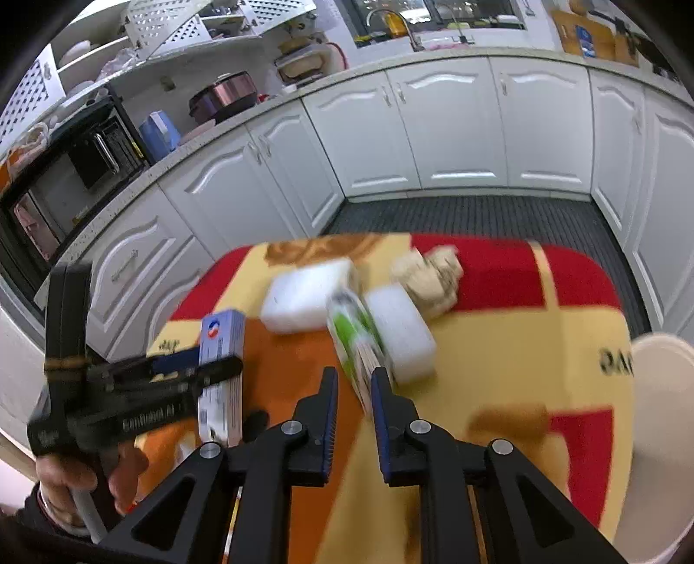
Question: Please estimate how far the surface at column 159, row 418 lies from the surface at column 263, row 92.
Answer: 1.872 meters.

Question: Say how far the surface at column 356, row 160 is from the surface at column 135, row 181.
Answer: 1.084 meters.

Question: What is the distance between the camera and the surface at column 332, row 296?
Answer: 0.176 meters.

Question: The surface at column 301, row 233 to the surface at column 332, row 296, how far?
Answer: 1.076 meters.

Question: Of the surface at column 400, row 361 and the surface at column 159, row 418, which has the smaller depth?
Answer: The surface at column 159, row 418.

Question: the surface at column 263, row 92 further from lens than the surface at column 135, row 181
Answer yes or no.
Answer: Yes.

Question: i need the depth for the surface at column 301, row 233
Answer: 1.178 meters.

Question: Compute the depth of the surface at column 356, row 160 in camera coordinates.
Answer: 1.261 meters.

